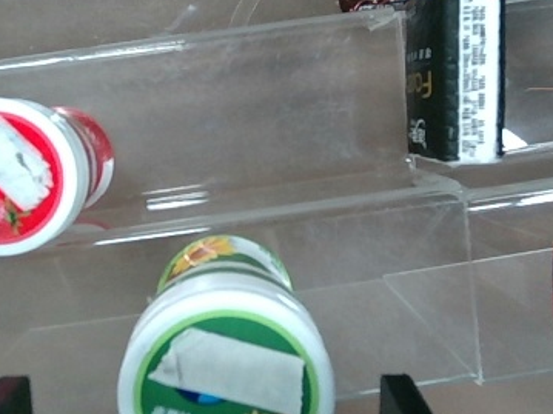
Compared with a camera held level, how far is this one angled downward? Approximately 81 degrees.
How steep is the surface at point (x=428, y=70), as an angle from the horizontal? Approximately 83 degrees.
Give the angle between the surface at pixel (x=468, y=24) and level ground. Approximately 3 degrees.
